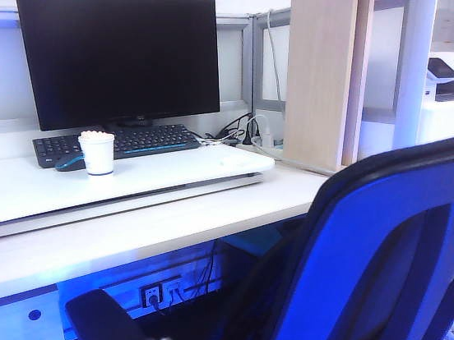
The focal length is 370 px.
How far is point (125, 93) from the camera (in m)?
1.106
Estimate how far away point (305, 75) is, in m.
1.036
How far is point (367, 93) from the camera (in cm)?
100.7
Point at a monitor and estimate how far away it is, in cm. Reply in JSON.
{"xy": [111, 61], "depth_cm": 105.7}
